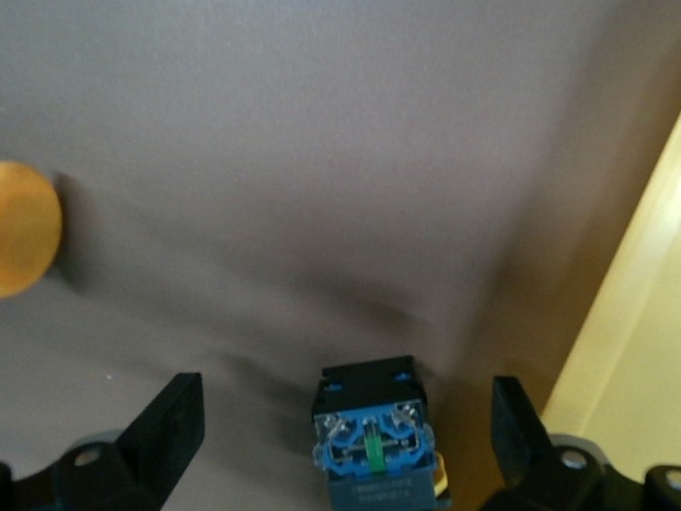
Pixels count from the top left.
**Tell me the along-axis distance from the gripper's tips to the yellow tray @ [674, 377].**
1.6 cm forward.

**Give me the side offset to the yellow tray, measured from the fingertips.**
It comes to 11.9 cm right.

